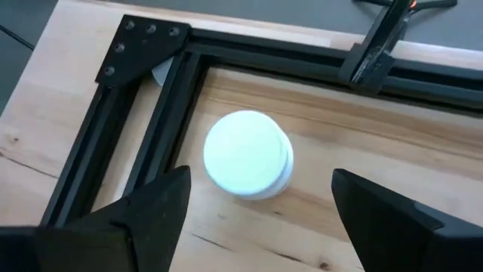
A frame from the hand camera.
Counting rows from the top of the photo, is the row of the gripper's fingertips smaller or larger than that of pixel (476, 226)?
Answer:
Smaller.
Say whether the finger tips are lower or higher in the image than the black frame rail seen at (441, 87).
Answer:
Lower.
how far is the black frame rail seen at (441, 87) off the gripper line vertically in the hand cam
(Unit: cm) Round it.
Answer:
Up: 3 centimetres.
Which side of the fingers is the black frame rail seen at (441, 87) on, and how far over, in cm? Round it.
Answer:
Right: 11 centimetres.
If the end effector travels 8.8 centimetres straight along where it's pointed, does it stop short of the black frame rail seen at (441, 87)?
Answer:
No.
